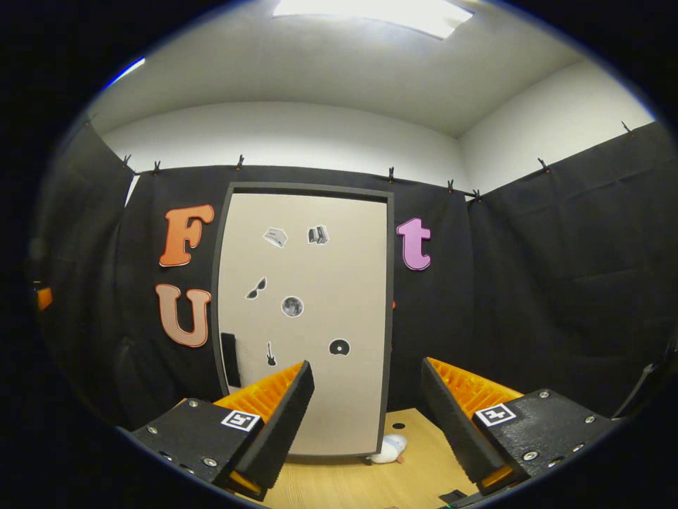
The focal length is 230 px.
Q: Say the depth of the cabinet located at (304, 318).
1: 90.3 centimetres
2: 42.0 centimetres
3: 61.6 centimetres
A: 2
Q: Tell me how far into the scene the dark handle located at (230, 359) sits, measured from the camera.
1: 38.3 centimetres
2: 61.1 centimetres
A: 1
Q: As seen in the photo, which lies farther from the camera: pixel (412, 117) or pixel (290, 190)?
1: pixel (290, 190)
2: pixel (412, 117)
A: 2
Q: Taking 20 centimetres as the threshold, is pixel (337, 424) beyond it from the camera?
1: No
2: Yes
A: 2
